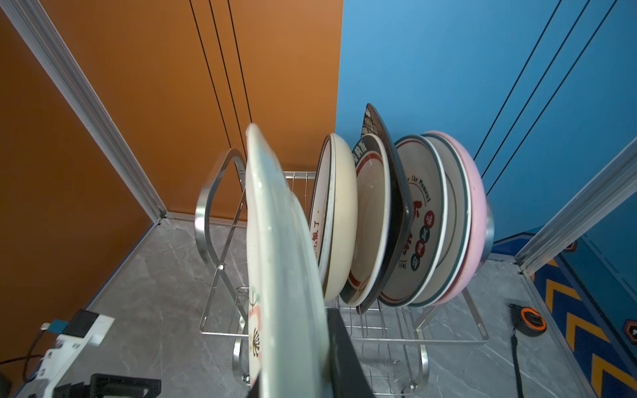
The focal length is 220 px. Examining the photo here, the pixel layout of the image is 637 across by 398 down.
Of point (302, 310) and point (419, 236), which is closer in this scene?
point (302, 310)

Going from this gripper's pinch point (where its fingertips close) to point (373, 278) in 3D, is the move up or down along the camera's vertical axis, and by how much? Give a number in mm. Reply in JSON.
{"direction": "down", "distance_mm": 22}

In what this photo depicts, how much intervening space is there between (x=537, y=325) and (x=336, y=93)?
656 mm

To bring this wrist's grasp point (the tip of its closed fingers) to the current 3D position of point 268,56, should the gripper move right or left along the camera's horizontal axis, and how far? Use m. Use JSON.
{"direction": "left", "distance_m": 0.082}

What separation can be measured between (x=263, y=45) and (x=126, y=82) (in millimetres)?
356

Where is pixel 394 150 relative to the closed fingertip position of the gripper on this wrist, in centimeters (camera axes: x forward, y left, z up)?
(11.1, -7.8, 8.7)

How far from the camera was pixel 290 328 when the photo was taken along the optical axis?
7.1cm

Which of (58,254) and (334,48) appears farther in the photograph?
(58,254)

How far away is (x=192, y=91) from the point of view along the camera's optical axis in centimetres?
51.3

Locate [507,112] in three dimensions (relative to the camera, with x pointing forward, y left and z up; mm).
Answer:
(440, -388, 147)

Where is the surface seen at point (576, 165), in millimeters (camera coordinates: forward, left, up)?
(483, -574, 56)

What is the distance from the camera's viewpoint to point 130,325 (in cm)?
54.0

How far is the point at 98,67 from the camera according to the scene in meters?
0.510

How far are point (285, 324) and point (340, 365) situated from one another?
0.019m

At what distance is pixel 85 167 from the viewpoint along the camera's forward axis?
571 millimetres

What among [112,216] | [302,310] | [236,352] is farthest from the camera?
[112,216]

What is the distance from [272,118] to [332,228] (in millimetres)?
395

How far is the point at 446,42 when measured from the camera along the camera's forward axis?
0.384m

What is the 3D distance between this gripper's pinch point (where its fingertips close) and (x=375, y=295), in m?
0.156

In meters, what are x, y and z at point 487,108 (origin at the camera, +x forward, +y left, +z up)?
(0.439, -0.348, 0.156)

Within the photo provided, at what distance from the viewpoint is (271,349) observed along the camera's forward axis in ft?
0.216

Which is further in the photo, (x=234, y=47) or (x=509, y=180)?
(x=509, y=180)

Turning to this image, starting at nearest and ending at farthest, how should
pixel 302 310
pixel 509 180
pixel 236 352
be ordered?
pixel 302 310, pixel 236 352, pixel 509 180

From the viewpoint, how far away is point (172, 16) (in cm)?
42.3

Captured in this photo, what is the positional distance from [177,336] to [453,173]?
25.05 inches

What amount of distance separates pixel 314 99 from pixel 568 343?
819mm

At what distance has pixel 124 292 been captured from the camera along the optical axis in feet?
1.951
